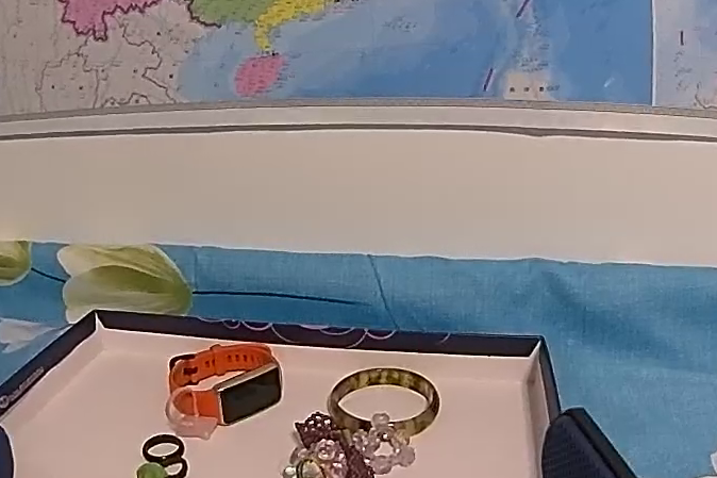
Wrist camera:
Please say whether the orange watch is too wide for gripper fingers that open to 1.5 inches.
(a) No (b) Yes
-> (b) Yes
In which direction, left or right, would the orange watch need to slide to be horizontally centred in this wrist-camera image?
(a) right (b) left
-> (a) right
